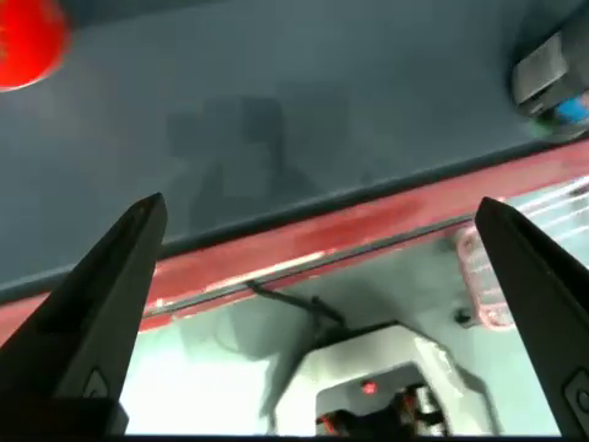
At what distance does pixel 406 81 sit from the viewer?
0.822ft

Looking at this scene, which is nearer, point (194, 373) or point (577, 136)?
point (577, 136)

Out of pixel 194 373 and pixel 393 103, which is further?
pixel 194 373

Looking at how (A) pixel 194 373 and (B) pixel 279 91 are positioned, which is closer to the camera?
(B) pixel 279 91

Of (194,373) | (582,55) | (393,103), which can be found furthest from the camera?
(194,373)

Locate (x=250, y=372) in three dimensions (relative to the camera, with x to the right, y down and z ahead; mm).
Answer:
(-124, 433, 1119)

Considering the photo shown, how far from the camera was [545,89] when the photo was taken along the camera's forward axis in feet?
0.751

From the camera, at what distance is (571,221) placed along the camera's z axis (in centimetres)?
126.4

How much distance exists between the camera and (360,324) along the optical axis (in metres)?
1.172

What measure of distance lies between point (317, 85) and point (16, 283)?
20.0 cm

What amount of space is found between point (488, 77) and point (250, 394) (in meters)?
1.070

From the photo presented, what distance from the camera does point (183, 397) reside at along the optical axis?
1.086 m

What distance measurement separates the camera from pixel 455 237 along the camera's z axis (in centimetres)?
117.1

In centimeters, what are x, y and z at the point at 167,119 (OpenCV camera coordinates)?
(-7.3, -5.8, 23.1)

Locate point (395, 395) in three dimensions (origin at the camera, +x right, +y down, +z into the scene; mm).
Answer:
(249, 432, 968)

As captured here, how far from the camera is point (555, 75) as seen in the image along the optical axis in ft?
0.721

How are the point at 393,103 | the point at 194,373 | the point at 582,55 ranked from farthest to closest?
the point at 194,373 > the point at 393,103 > the point at 582,55

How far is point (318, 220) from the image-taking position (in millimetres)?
234

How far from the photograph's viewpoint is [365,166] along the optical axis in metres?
0.237

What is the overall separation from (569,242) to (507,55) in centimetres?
126.0

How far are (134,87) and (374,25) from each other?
6.07 inches

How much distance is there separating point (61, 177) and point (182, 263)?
8.1 cm

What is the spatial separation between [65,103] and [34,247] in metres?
0.083
